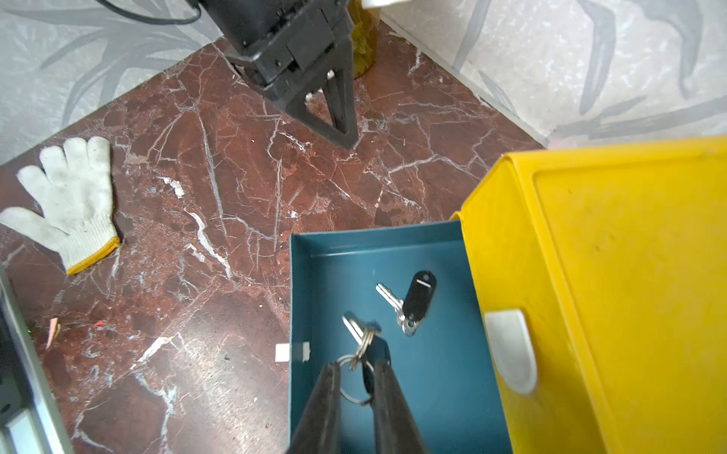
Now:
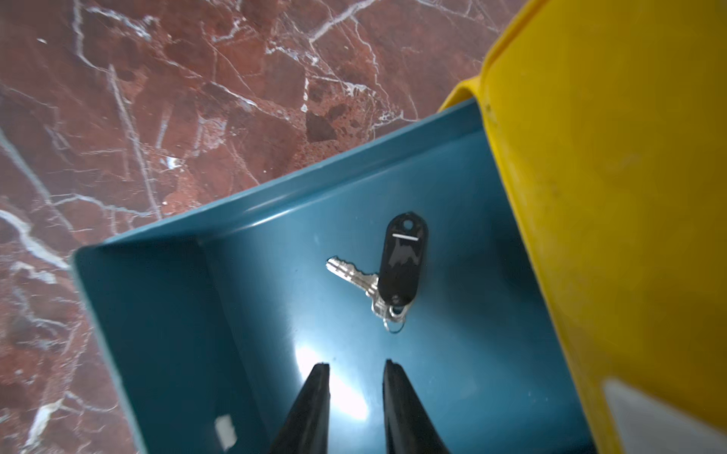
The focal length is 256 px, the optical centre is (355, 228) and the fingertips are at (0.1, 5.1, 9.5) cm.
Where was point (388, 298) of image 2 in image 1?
[407, 315]
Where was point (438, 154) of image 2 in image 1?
[449, 245]
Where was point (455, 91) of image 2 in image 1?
[453, 214]
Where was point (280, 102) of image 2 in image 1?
[364, 198]
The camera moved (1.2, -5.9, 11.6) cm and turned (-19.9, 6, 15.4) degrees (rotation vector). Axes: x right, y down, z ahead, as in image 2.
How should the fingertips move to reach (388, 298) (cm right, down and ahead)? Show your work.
Match in image 1: (407, 315)
Lens distortion: small
Without the rotation = (407, 315) rotated by (19.9, -6, -15.4) degrees = (386, 211)
Disparity in y = 211 - 298 = -87 px
Pixels from centre = 211 - 228 = -17 px
Depth = (focal length * move down - pixels from centre * move ahead) / disparity = (256 * (-5.9) - (-17) * 11.6) / (-87) = (-1510.4 - (-197.2)) / (-87) = -1313.2 / (-87) = 15.1 cm
Right of the camera ≈ 2.0 cm
Down from the camera ≈ 3.9 cm
Offset = (right, down, depth) - fingertips = (2.0, 3.9, 15.1) - (0.1, 5.1, 9.5) = (1.9, -1.2, 5.6) cm
Between the fingers? no
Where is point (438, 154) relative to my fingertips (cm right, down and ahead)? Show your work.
Match in image 1: (449, 245)
Lens distortion: small
Without the rotation = (449, 245) rotated by (19.9, -6, -15.4) degrees = (413, 133)
Disparity in x = 413 - 438 = -25 px
Pixels from centre = 413 - 355 = 58 px
Depth = (focal length * move right - pixels from centre * move ahead) / disparity = (256 * 1.2 - 58 * 11.6) / (-25) = (307.2 - 672.8) / (-25) = -365.6 / (-25) = 14.6 cm
Right of the camera ≈ 4.8 cm
Down from the camera ≈ -4.0 cm
Offset = (right, down, depth) - fingertips = (4.8, -4.0, 14.6) - (0.1, 5.1, 9.5) = (4.7, -9.1, 5.1) cm
Between the fingers? no
